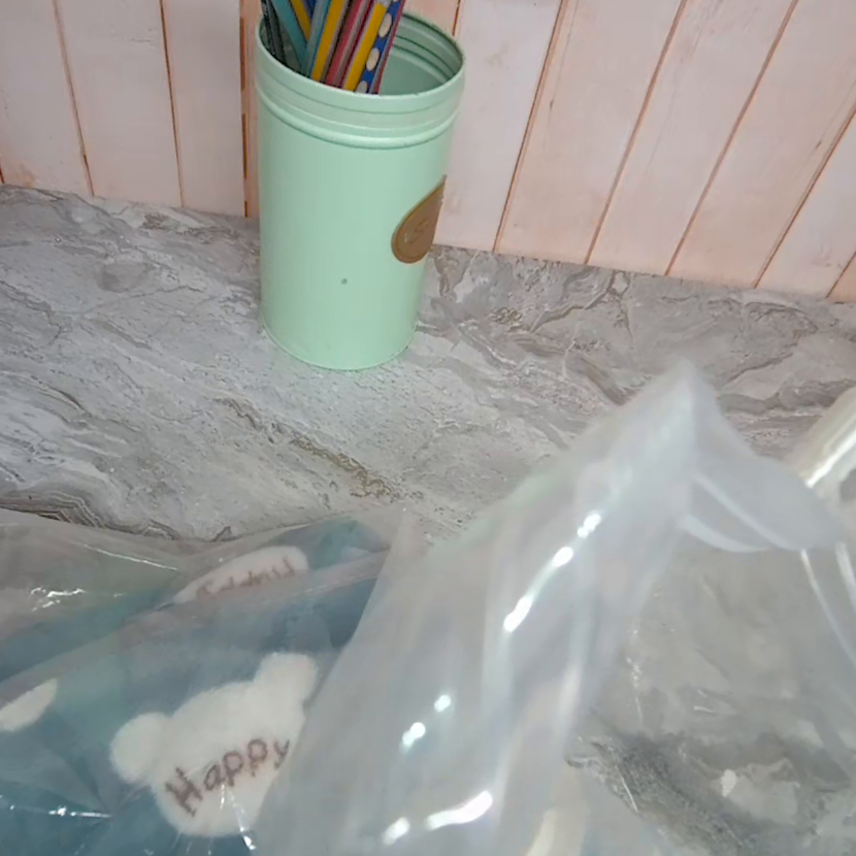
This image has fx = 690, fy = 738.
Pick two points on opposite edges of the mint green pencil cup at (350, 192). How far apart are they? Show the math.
True span ≈ 9.7 cm
Opposite edges: (259, 195), (442, 190)
Span in the image = √((442 - 259)² + (195 - 190)²) = 183 px
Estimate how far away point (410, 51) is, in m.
0.370
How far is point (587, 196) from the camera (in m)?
0.503
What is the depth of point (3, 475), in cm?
35.9
